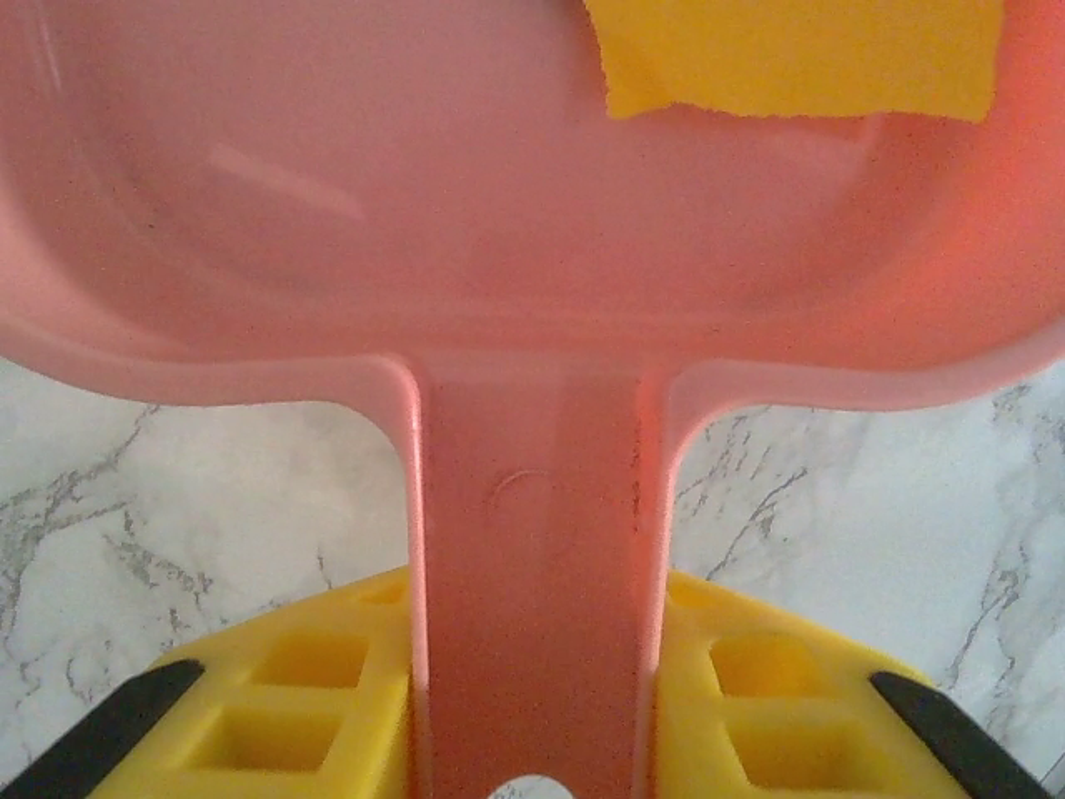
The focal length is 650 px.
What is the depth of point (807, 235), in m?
0.093
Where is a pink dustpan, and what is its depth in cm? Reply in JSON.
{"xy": [375, 207], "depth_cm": 9.0}
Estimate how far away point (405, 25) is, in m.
0.085
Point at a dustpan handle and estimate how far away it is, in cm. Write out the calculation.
Pixel: (538, 533)
Endpoints: (413, 577), (663, 577)
Span in pixels = 663 - 413 = 250 px
Physical span ~ 2.6 cm
Distance from the camera = focal length * physical span / span in pixels = 650 * 2.6 / 250 = 6.8 cm
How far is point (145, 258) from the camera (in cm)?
8.4
